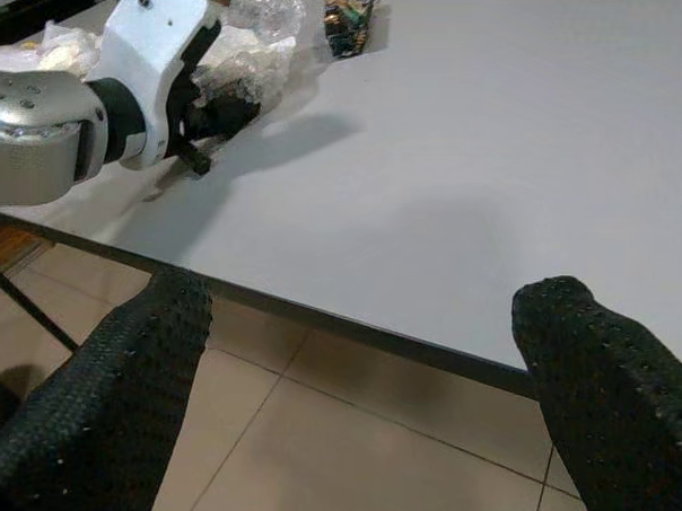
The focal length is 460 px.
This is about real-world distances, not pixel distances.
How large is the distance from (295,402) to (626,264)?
873mm

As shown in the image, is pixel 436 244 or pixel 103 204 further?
pixel 103 204

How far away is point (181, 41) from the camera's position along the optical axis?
0.258 meters

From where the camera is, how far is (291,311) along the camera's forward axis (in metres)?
0.213

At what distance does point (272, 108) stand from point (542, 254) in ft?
0.741

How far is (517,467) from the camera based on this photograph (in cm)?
77.4

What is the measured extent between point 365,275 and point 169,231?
5.02 inches

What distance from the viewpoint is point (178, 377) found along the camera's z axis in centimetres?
8.2

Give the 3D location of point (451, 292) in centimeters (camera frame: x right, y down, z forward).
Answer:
(4.5, 1.5, 18.7)

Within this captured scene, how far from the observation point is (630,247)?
7.06 inches

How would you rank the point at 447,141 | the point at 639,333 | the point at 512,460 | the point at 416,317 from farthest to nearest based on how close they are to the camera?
the point at 512,460 → the point at 447,141 → the point at 416,317 → the point at 639,333

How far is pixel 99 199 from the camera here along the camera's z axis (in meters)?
0.314

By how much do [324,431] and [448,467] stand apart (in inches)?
9.57

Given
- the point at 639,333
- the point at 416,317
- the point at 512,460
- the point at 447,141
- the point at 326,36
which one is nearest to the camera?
the point at 639,333

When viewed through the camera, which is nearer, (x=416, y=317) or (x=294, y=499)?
(x=416, y=317)

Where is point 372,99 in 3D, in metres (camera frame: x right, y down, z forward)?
(0.021, -0.105, 0.310)

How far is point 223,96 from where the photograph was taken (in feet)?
1.113

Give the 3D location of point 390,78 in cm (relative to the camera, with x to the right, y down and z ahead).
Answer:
(3.4, -12.5, 32.4)

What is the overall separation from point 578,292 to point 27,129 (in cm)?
24.3

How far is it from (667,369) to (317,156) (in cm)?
23.6

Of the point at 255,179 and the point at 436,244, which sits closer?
the point at 436,244

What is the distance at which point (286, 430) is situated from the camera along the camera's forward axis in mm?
928

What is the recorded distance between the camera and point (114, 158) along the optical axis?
0.910 feet
